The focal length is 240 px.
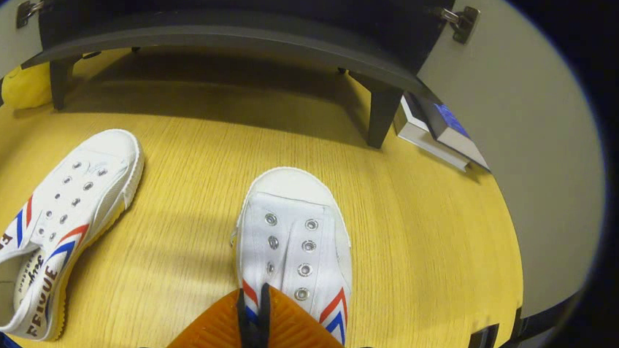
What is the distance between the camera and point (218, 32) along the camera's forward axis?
0.149 metres

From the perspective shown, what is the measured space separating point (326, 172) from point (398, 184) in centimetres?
9.9

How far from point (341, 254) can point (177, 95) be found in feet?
0.913

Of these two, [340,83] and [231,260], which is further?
[340,83]

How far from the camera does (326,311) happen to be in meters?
0.119

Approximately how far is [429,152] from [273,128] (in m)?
0.273

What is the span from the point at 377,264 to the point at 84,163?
26.3cm

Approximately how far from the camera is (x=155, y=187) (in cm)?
16.1

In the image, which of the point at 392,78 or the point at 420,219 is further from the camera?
the point at 420,219

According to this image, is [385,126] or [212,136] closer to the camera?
[212,136]

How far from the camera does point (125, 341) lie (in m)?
0.075

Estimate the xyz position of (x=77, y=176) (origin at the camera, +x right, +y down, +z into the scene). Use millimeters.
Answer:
(-159, -4, 101)

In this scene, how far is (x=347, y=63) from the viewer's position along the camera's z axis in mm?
183

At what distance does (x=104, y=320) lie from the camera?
7.7 cm

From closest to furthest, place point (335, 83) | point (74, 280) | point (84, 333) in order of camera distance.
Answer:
point (84, 333) → point (74, 280) → point (335, 83)

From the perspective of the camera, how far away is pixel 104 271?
10.0 centimetres

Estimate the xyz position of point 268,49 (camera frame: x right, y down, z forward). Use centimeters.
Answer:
(-2.7, -11.8, 16.6)

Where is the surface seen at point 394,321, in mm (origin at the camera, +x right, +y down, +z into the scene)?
(87, 141, 158)

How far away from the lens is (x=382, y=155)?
298mm

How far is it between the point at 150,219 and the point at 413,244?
0.252m

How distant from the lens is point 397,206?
24.7cm

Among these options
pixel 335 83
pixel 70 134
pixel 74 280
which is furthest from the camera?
pixel 335 83

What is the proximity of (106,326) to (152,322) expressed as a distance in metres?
0.038
